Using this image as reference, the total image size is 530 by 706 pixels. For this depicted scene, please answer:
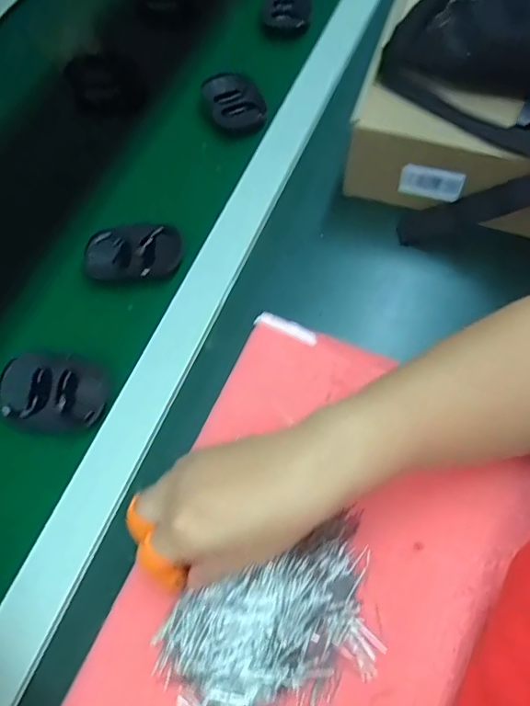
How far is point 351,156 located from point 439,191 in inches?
3.31

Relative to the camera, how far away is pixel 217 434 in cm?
39.6

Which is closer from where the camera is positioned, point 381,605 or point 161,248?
point 381,605

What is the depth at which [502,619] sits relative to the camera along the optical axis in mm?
267

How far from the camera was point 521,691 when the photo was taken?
0.768 ft

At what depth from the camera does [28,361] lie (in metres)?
0.42

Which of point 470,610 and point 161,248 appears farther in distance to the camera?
point 161,248

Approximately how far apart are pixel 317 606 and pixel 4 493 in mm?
242

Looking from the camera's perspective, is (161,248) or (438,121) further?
(161,248)

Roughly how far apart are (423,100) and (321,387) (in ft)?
0.85

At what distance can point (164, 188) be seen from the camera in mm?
551

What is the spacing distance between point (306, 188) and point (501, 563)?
348 mm

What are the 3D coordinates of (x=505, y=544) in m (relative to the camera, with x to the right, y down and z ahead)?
(0.159, 0.126, 0.347)

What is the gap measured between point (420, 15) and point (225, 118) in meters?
0.21

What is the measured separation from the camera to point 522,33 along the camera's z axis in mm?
416

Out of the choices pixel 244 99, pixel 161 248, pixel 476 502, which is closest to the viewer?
pixel 476 502

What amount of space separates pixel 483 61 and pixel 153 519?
17.28 inches

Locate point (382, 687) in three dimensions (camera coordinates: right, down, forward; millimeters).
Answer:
(70, 200, 314)

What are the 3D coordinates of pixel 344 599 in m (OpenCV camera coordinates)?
(0.051, 0.158, 0.336)

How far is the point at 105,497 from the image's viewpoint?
1.308 feet

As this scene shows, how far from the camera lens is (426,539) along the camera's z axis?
0.35m

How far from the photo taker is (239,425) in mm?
398

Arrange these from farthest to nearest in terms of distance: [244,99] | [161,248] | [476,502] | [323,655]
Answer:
1. [244,99]
2. [161,248]
3. [476,502]
4. [323,655]
